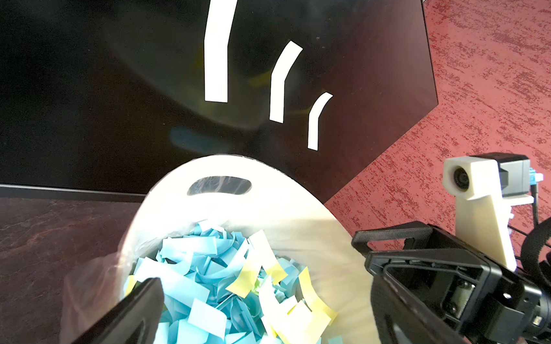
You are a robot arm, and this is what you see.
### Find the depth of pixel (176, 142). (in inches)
8.8 in

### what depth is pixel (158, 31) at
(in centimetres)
14.7 cm

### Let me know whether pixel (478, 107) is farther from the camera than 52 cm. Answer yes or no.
Yes

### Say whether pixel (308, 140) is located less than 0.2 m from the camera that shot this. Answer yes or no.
No

